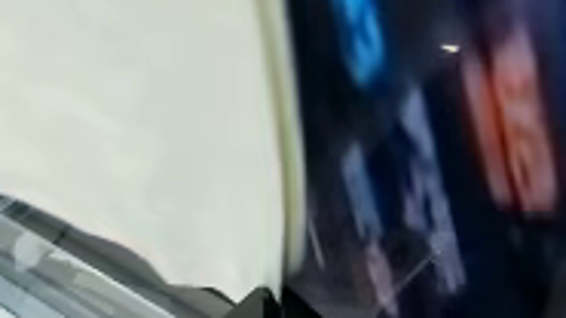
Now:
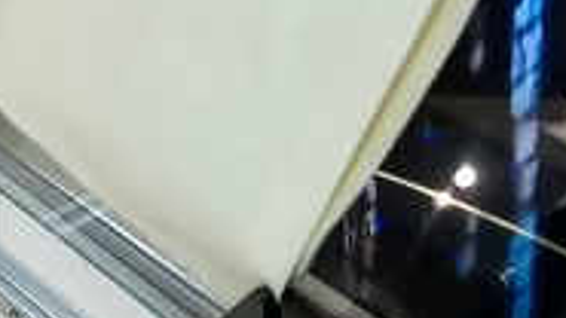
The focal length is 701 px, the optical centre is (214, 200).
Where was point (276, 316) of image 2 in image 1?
on the gripper
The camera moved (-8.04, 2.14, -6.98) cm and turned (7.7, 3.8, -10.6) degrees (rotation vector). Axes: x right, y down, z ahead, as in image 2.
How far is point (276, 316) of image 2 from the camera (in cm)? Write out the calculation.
Match in image 1: it moves with the camera, so can't triangulate
Estimated depth ≈ 15.0 cm
